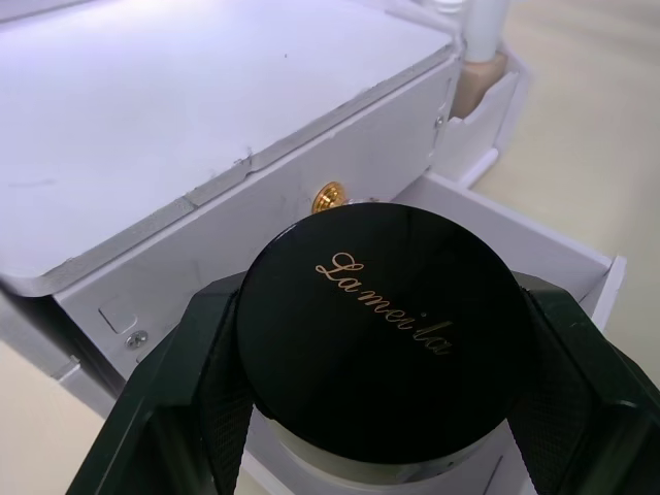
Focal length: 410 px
I need to know which is nearer the camera, the black compact near (376, 329) or the surface at (328, 182).
=> the black compact near (376, 329)
I need to know which is nearer the camera, the surface at (233, 141) or the surface at (250, 67).
=> the surface at (233, 141)
I need to know which is nearer the camera, the surface at (285, 73) or the surface at (225, 129).
=> the surface at (225, 129)
depth of the surface at (156, 298)
=> 9.2 cm
